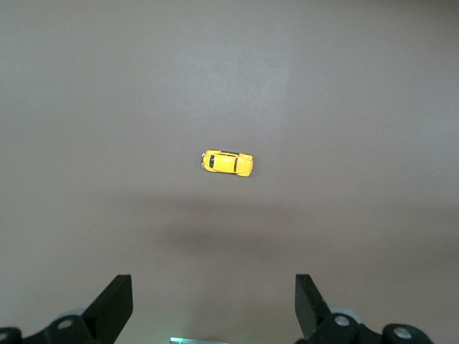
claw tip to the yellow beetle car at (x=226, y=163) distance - 419 millimeters.
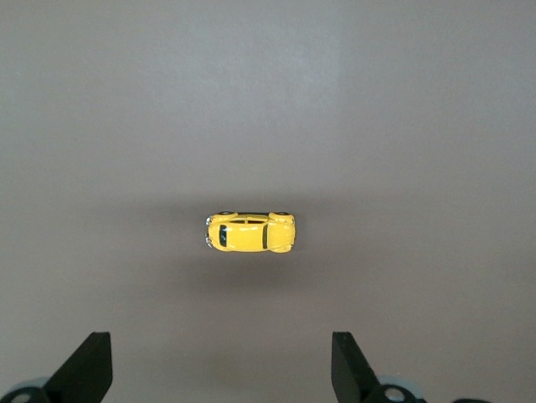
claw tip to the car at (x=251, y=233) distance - 276 millimeters.
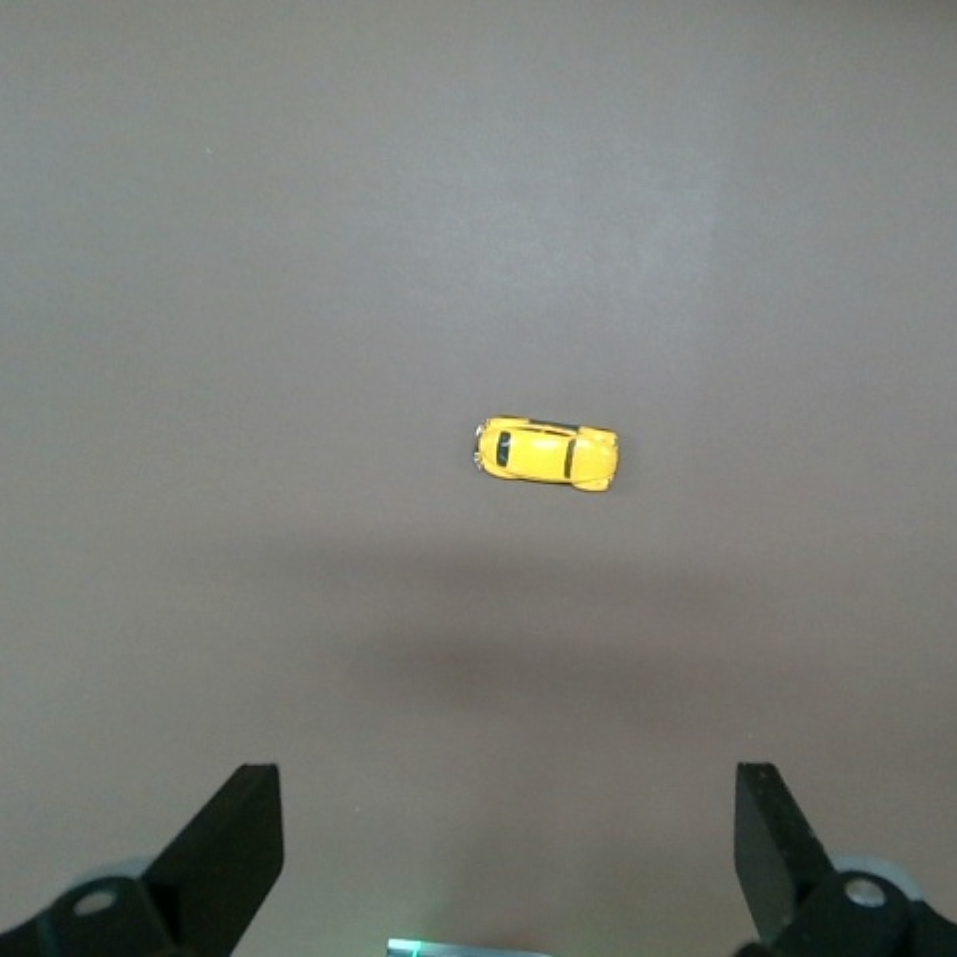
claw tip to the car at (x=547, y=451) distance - 419 millimeters.
